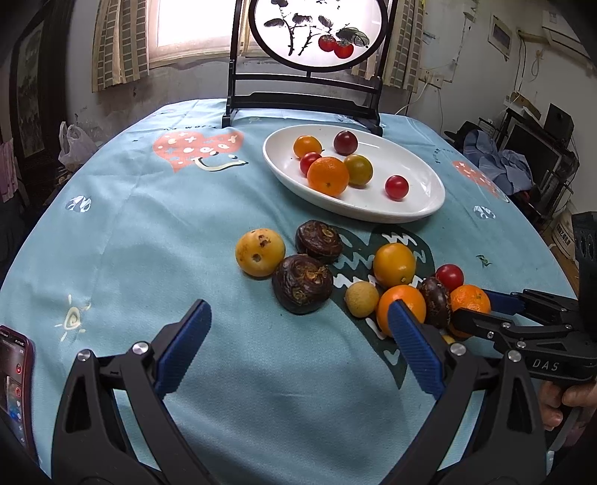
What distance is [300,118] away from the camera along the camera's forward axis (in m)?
0.491

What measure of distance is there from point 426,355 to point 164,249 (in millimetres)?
203

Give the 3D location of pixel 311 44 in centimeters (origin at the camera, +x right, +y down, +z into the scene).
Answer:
(2.9, -41.9, 37.1)

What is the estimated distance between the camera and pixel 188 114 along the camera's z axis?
0.465 m

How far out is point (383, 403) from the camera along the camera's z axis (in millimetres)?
113

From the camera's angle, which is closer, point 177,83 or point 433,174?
point 433,174

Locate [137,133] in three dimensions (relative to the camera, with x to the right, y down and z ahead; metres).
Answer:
(-0.324, -0.206, 0.341)

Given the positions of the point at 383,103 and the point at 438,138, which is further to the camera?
the point at 383,103

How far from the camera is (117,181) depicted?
0.235 m

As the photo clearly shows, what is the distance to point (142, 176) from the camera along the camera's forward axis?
0.250 meters

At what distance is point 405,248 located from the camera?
177 mm

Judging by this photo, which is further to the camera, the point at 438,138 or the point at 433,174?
the point at 438,138

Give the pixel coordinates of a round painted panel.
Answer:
[317, 33]

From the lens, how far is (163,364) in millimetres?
61

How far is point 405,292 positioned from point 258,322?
104 mm

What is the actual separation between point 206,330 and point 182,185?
0.658 feet

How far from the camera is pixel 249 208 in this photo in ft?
0.763

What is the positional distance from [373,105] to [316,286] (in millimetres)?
507
